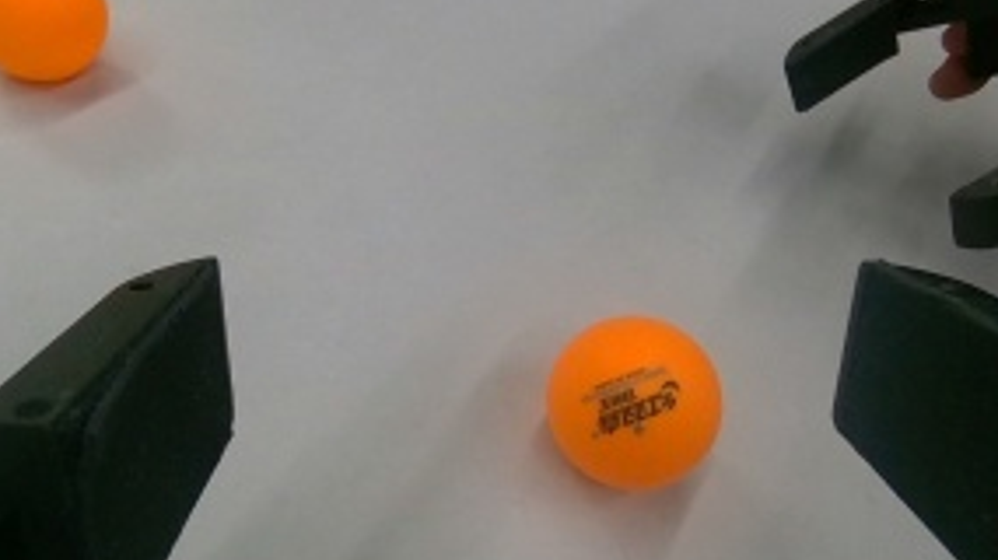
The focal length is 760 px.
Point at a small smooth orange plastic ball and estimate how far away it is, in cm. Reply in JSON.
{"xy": [632, 383], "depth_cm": 16.0}
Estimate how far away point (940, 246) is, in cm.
27.2
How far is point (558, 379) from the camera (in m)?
0.173
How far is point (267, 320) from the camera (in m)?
0.196
